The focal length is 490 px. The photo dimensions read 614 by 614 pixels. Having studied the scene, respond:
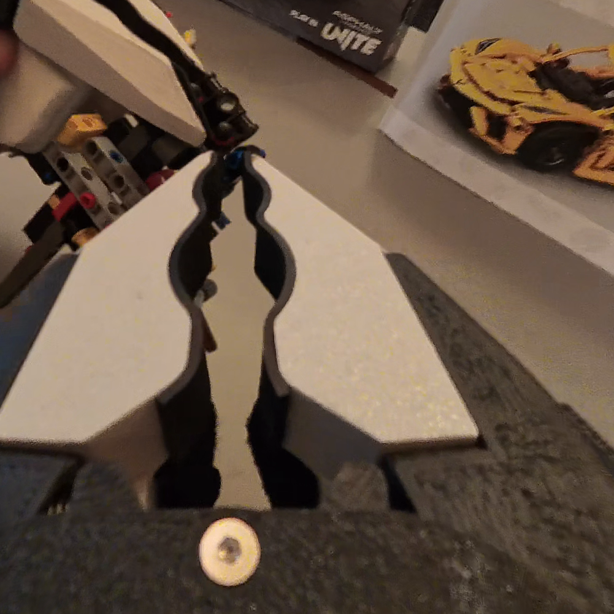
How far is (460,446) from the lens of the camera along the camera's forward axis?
0.072 metres

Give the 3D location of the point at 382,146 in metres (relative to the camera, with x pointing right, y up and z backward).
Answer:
(0.061, 0.134, -0.397)

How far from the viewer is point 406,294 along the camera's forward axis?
9.1 centimetres

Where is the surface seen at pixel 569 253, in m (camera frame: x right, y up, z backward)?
(0.187, 0.045, -0.386)

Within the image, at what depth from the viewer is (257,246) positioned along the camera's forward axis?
10.5 cm

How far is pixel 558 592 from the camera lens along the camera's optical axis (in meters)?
0.061

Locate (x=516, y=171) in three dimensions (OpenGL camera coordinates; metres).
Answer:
(0.151, 0.104, -0.372)

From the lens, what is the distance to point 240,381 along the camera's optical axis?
0.248 m

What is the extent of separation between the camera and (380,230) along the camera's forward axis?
0.339 meters

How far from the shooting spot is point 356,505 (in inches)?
2.48

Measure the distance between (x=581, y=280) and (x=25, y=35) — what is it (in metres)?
0.370

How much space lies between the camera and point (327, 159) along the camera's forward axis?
14.44 inches

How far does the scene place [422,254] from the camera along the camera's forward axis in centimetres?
33.9

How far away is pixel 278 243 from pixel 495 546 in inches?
2.27
